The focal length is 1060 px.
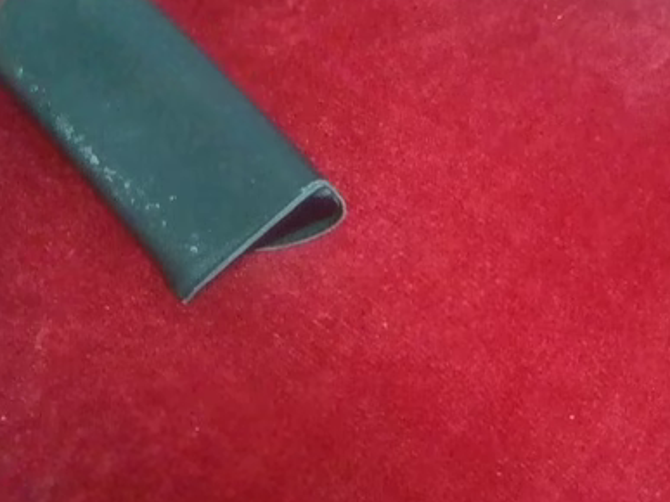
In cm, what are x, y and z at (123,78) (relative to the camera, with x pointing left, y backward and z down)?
(8.0, -42.2, -6.6)

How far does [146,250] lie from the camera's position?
0.406m

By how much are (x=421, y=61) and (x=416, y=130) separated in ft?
0.121

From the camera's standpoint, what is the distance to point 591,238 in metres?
0.409

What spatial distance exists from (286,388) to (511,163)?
0.131 m

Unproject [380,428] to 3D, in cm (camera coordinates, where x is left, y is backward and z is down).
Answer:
(-1.6, -37.6, 6.3)

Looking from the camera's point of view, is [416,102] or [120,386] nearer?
[120,386]

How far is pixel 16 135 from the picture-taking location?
458 millimetres

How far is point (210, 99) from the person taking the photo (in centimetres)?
41.0

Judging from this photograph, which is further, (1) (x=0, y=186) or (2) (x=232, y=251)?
(1) (x=0, y=186)

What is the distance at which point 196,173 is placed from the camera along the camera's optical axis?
399 mm

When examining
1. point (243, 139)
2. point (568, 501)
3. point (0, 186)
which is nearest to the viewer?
point (568, 501)

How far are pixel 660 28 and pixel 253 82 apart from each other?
0.582 ft

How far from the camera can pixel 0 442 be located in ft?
1.272

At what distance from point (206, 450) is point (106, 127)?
0.130 metres

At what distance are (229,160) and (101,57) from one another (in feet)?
0.240

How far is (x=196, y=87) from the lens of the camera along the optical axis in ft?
1.357

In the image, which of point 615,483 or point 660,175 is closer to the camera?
point 615,483

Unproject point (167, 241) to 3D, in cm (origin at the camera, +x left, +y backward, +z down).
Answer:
(6.1, -39.6, -0.3)

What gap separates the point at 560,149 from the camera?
0.432m

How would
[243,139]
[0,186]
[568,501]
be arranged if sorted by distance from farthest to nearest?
[0,186] → [243,139] → [568,501]

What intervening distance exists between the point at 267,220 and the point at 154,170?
5.2 cm

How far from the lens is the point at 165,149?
40.7 centimetres
